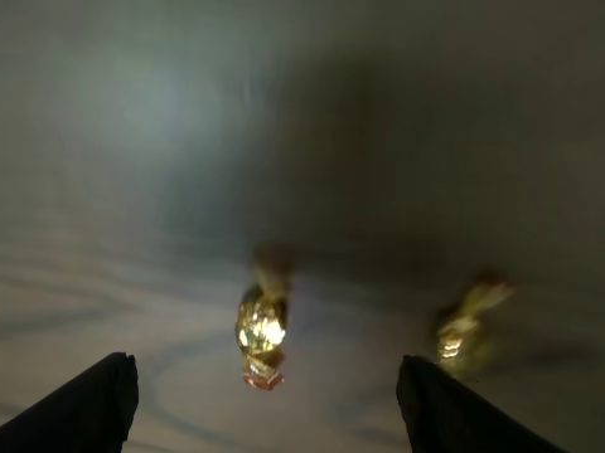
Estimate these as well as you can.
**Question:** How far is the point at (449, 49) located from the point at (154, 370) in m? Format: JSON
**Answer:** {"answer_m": 0.169}

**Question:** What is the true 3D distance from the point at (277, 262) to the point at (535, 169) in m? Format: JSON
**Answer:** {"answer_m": 0.100}

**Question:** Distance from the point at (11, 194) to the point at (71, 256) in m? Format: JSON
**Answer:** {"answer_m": 0.032}

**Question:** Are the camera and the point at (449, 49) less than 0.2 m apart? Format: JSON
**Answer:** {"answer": true}

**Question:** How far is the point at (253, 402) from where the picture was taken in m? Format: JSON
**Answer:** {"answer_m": 0.177}

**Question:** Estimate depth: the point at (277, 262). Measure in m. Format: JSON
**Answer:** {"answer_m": 0.161}

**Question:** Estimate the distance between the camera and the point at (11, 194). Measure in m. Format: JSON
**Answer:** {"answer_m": 0.151}

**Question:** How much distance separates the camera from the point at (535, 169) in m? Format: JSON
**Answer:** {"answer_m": 0.155}

